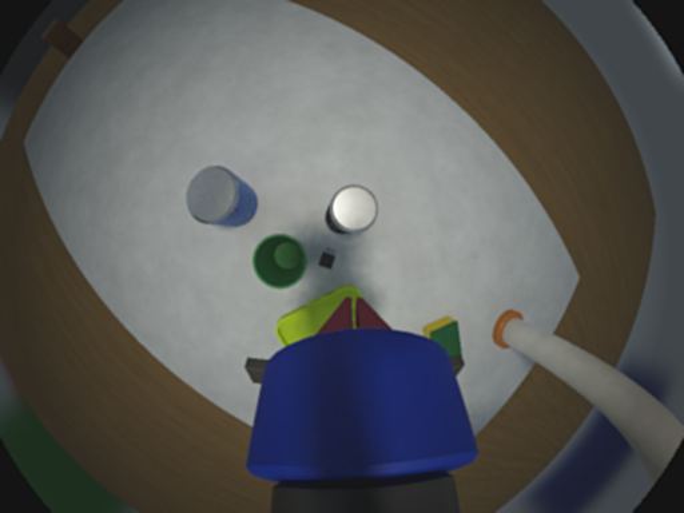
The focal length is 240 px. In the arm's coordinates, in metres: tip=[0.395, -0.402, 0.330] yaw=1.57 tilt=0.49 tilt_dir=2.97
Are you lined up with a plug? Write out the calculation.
Plug: pixel (327, 258)
Where the gripper would land: (328, 260)
Error right in the image: about -0.001 m
Error up in the image: about 0.003 m
Image right, in the arm's axes = (cos(yaw), sin(yaw)) = (cos(1.57), sin(1.57)) = (0.001, 1.000)
Image up, in the arm's axes = (-sin(yaw), cos(yaw)) = (-1.000, 0.001)
Move = error right * image right + error up * image up = -0.001 * (0.001, 1.000) + 0.003 * (-1.000, 0.001) = (-0.003, -0.001) m
New position = tip + move = (0.395, -0.402) + (-0.003, -0.001) = (0.392, -0.403) m
Length of the move = sqrt((-0.003)^2 + (-0.001)^2) = 0.003 m
Lined up (within 0.02 m)? 0.003 < 0.02, so yes
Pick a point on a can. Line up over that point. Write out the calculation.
Can: pixel (352, 210)
Where the gripper would land: (328, 260)
Error right in the image: about 0.017 m
Error up in the image: about 0.066 m
Image right, in the arm's axes = (cos(yaw), sin(yaw)) = (cos(1.57), sin(1.57)) = (0.001, 1.000)
Image up, in the arm's axes = (-sin(yaw), cos(yaw)) = (-1.000, 0.001)
Move = error right * image right + error up * image up = 0.017 * (0.001, 1.000) + 0.066 * (-1.000, 0.001) = (-0.066, 0.017) m
New position = tip + move = (0.395, -0.402) + (-0.066, 0.017) = (0.329, -0.385) m
Length of the move = sqrt((-0.066)^2 + 0.017^2) = 0.068 m
Lined up before moving (within 0.02 m)? 0.068 >= 0.02, so no
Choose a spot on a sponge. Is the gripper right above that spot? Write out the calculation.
Sponge: pixel (445, 334)
Where the gripper would land: (328, 260)
Error right in the image: about 0.205 m
Error up in the image: about -0.129 m
Image right, in the arm's axes = (cos(yaw), sin(yaw)) = (cos(1.57), sin(1.57)) = (0.001, 1.000)
Image up, in the arm's axes = (-sin(yaw), cos(yaw)) = (-1.000, 0.001)
Move = error right * image right + error up * image up = 0.205 * (0.001, 1.000) + (-0.129) * (-1.000, 0.001) = (0.129, 0.205) m
New position = tip + move = (0.395, -0.402) + (0.129, 0.205) = (0.524, -0.197) m
Length of the move = sqrt(0.129^2 + 0.205^2) = 0.242 m
Lined up (within 0.02 m)? 0.242 >= 0.02, so no
